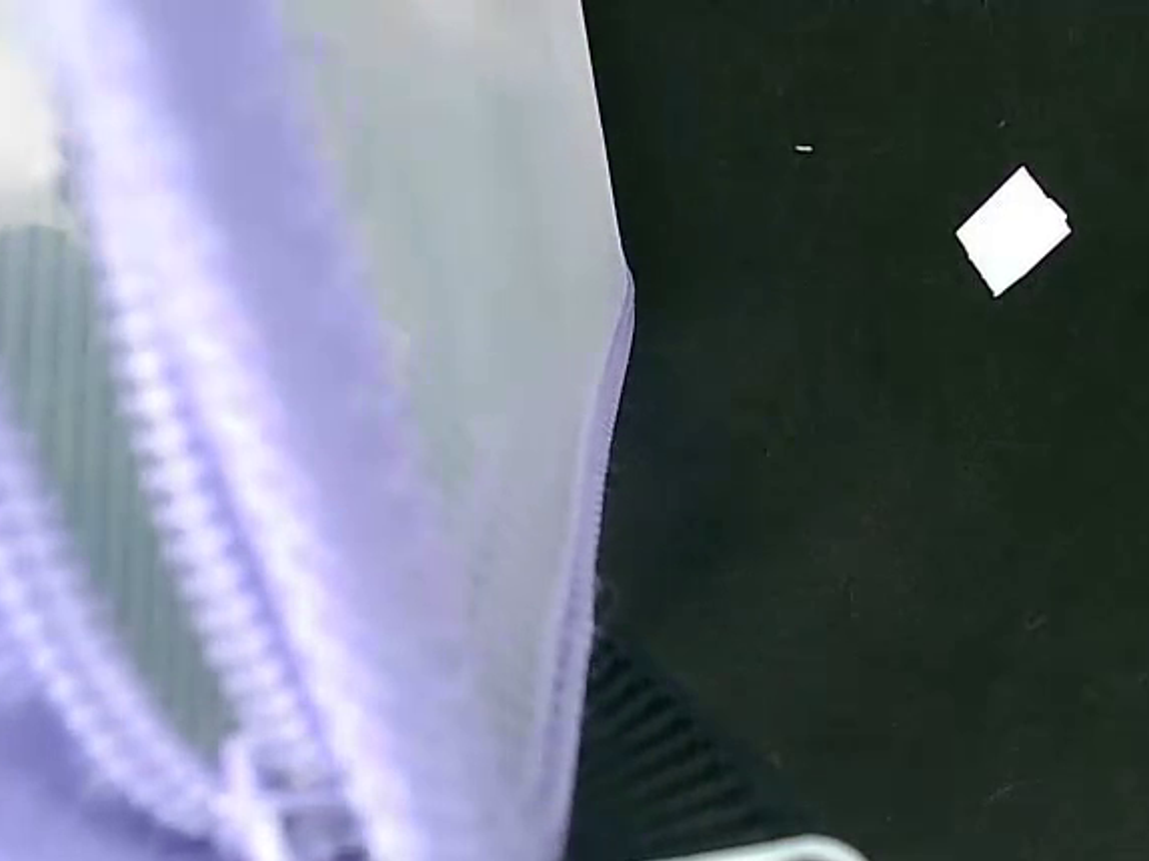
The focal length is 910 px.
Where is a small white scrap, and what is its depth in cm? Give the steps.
Position in the image: (1013, 229)
Endpoints: (983, 202), (1040, 264)
Apparent size = sqrt((1040 - 983)^2 + (264 - 202)^2) = 84 px
Actual size: about 2.3 cm
Distance from the camera = focal length * actual size / apparent size = 910 * 2.3 / 84 = 24.9 cm
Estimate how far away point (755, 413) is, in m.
0.248
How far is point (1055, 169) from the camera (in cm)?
23.0
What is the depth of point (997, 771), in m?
0.277
